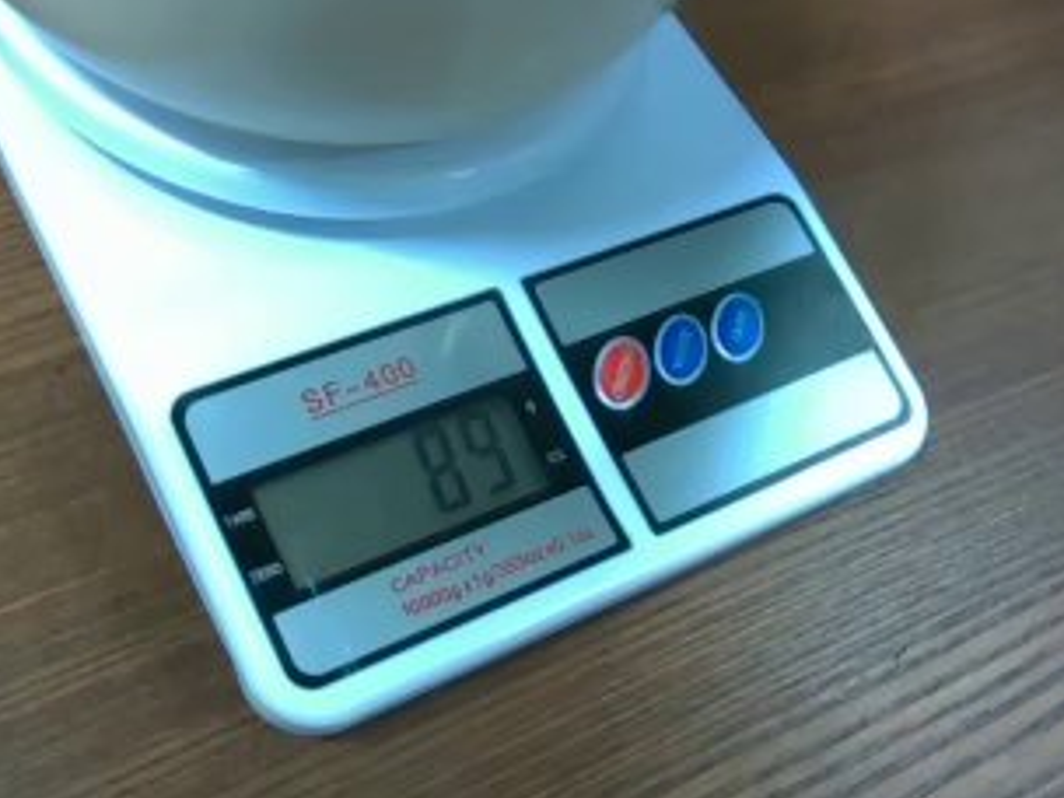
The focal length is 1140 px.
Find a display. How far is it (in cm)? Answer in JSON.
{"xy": [383, 495], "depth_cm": 20.1}
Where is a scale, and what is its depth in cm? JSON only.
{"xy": [498, 358], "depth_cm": 21.4}
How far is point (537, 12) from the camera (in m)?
0.16
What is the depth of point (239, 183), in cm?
20.4
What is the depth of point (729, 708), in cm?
21.9
